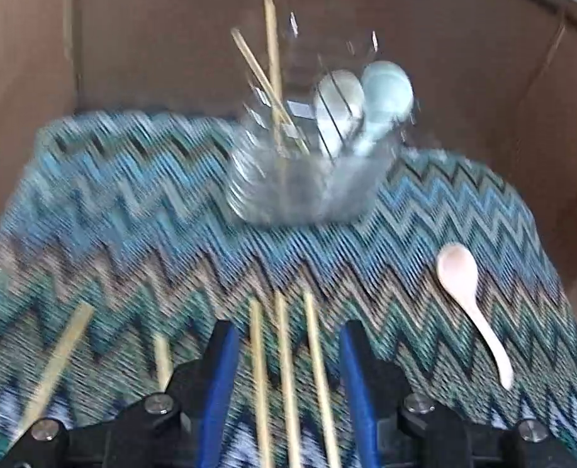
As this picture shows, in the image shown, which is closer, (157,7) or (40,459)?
(40,459)

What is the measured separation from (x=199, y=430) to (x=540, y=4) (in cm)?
52.1

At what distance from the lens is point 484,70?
0.412 metres

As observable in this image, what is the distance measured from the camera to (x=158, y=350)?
0.257m

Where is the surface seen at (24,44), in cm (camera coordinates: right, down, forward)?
(-30.5, -21.7, 32.9)

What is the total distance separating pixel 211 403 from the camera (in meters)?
0.082

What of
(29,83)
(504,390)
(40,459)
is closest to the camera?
(40,459)

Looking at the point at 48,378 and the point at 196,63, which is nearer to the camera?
the point at 48,378

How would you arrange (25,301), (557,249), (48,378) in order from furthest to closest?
(557,249), (25,301), (48,378)

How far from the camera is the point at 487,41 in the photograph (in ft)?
1.241

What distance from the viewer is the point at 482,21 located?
35.8 cm

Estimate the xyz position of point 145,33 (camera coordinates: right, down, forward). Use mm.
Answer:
(-153, -214, 353)

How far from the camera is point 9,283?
24.4 centimetres

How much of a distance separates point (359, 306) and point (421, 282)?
74 millimetres

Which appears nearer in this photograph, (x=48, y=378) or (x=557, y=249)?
(x=48, y=378)

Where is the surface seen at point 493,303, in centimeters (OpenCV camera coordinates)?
(21.0, 7.2, 35.3)

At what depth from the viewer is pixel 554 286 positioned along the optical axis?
1.277 feet

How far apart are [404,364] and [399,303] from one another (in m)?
0.059

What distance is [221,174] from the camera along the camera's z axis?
38.4cm

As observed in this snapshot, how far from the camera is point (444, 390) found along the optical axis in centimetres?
28.2

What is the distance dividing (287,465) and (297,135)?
23.6cm

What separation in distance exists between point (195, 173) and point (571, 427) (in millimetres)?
464

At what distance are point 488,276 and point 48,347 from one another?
414 mm
